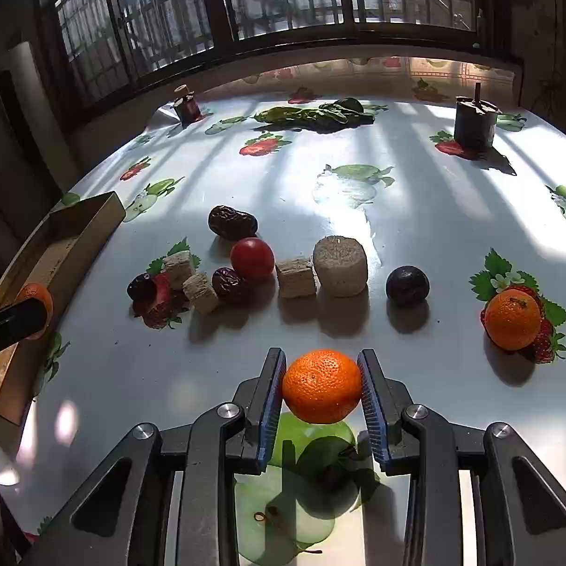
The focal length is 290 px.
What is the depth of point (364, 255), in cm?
16.6
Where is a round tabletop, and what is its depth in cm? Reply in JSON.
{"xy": [440, 221], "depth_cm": 21.9}
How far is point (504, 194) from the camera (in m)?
0.236
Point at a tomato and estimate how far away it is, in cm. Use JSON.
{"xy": [252, 258], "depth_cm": 18.4}
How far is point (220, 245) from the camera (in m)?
0.233
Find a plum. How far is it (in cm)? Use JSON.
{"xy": [407, 285], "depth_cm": 16.1}
